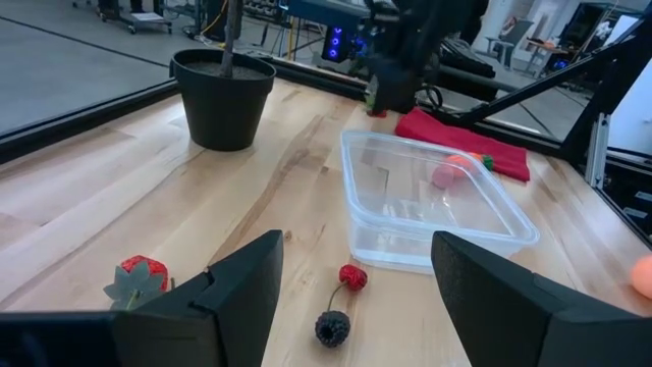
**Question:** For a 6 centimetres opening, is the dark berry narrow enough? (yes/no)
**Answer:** Yes

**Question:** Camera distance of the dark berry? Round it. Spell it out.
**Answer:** Twenty-three centimetres

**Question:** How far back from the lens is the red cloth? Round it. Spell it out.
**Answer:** Sixty-four centimetres

